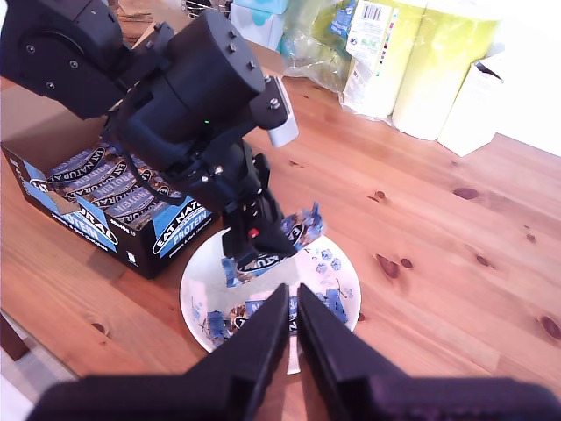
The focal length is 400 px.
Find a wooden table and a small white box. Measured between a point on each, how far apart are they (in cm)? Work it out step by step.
Wooden table: pixel (438, 246), depth ≈ 54.1 cm
Small white box: pixel (469, 105), depth ≈ 64.7 cm
Gap in the image plane ≈ 23.8 cm
Depth gap = 64.7 - 54.1 = 10.6 cm
Total distance = √(gap in the image plane² + depth gap²) = √(23.8² + 10.6²) = 26.1 cm
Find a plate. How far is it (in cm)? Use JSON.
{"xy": [197, 281], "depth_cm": 43.6}
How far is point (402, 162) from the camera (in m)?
0.671
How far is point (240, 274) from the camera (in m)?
0.397
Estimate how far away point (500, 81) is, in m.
0.594
